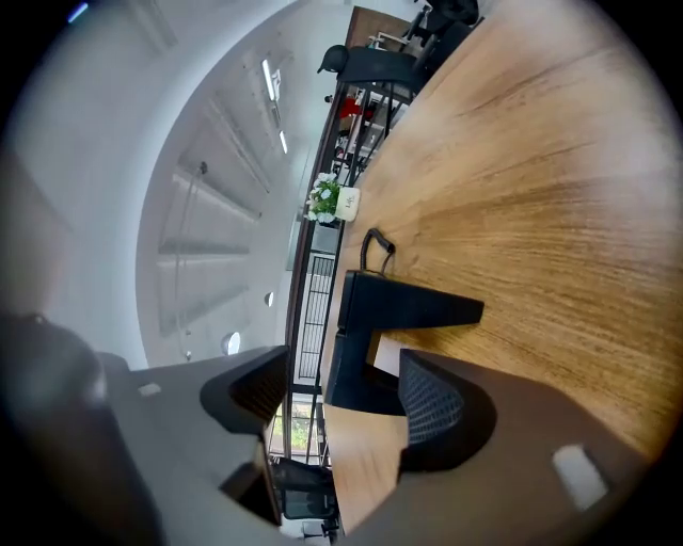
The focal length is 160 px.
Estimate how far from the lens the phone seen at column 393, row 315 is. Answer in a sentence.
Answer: In this image, the depth of the phone seen at column 393, row 315 is roughly 0.11 m.
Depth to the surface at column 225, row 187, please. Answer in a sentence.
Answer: Looking through the camera, the surface at column 225, row 187 is about 3.05 m away.
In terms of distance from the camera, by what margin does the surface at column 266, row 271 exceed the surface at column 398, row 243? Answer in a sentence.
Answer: With the surface at column 398, row 243 set to zero depth, the surface at column 266, row 271 sits at 5.15 m.
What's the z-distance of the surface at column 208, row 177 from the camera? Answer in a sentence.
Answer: Seen from the camera, the surface at column 208, row 177 lies at a depth of 2.41 m.
